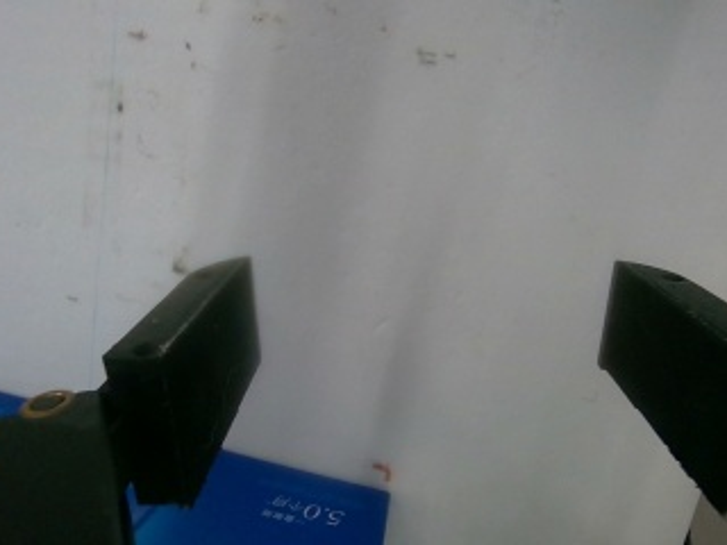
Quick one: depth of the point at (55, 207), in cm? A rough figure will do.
24
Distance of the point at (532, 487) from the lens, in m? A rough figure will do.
0.23
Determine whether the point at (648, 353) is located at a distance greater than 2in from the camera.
Yes
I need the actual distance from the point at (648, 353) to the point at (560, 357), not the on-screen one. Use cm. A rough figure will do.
14
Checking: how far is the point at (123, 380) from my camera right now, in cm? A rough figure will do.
7
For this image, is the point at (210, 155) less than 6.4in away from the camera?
No
